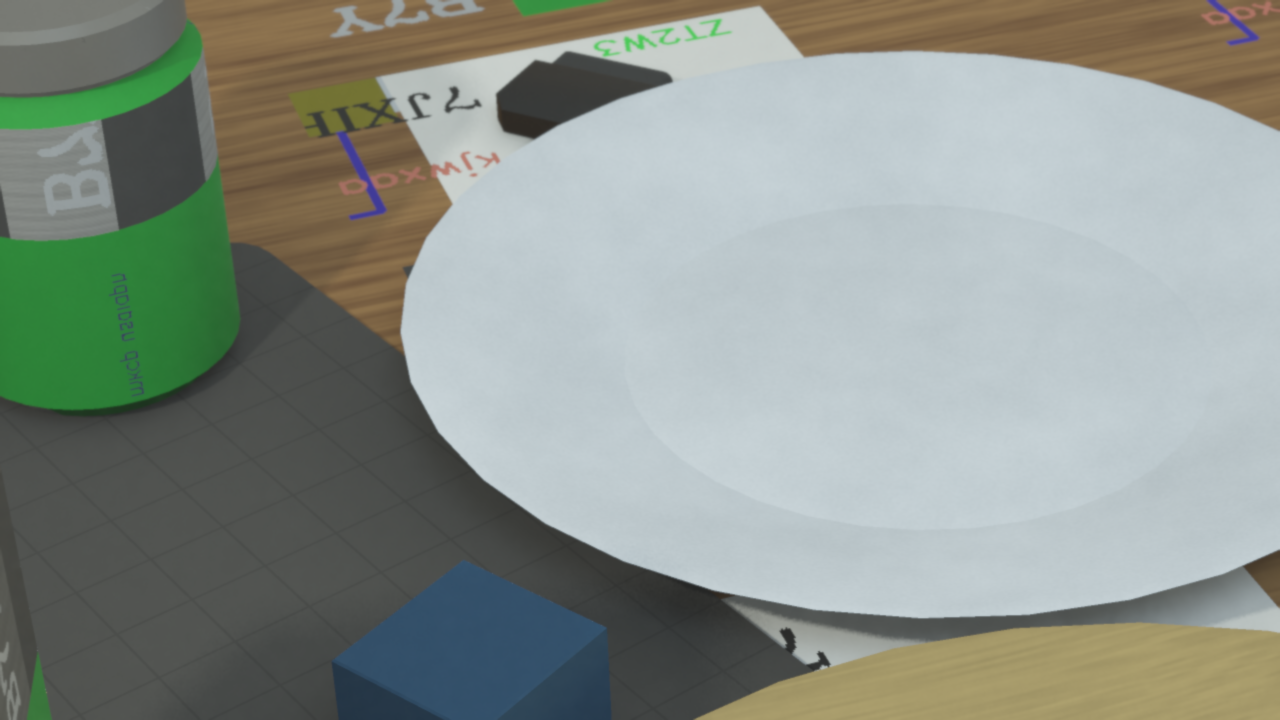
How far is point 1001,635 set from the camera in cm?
50.5

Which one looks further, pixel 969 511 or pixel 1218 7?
pixel 1218 7

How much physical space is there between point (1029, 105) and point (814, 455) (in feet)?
0.47

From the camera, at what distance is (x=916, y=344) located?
0.62 meters

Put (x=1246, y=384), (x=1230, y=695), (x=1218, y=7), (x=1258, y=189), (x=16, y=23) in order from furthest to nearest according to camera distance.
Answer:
(x=1218, y=7) → (x=1258, y=189) → (x=1246, y=384) → (x=16, y=23) → (x=1230, y=695)

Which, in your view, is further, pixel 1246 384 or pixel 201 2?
pixel 201 2

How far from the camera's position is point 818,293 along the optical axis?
637 mm

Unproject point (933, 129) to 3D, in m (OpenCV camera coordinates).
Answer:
(0.073, -0.058, 0.683)

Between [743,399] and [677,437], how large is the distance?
0.02 meters

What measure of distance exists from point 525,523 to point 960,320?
120 millimetres

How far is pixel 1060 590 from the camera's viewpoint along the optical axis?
519 millimetres

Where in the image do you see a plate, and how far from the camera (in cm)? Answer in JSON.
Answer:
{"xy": [876, 333], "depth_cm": 62.2}

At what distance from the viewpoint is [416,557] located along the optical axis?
0.56m

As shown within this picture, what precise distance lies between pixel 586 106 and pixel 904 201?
0.09 m

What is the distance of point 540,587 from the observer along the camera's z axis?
1.810ft

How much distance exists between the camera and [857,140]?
2.239ft

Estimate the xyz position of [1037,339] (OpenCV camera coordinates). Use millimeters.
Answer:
(90, -5, 618)

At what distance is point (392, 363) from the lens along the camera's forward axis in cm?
62.2
